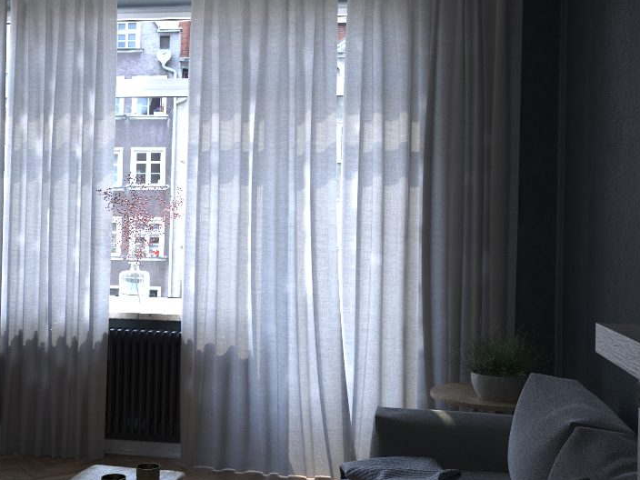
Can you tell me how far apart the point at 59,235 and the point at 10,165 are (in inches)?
20.4

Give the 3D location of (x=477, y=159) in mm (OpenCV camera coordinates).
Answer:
(831, -424, 4266)

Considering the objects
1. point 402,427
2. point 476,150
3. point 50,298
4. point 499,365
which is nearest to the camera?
point 402,427

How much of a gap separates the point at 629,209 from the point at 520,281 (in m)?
1.64

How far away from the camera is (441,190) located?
14.3 ft

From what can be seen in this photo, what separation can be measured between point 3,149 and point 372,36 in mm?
2231

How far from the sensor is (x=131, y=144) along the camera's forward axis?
4988 mm

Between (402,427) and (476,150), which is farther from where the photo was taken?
(476,150)

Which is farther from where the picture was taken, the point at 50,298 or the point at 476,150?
the point at 50,298

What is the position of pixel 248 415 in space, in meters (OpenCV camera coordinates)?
(-0.39, 0.97, 4.46)

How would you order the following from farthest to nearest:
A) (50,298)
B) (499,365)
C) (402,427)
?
1. (50,298)
2. (499,365)
3. (402,427)

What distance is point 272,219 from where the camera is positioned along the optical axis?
176 inches

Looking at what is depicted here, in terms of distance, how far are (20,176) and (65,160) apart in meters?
0.28

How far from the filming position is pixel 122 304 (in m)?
4.75

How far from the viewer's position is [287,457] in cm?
438

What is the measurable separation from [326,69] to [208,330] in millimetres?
1592

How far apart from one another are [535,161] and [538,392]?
191cm

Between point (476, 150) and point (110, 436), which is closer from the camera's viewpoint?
point (476, 150)

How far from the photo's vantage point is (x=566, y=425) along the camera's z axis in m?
2.25

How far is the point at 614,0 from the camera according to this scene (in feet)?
10.3

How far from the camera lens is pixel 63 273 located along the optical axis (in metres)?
4.63

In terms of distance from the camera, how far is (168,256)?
16.2 ft

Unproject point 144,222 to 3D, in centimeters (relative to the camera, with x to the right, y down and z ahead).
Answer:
(-102, -10, 467)
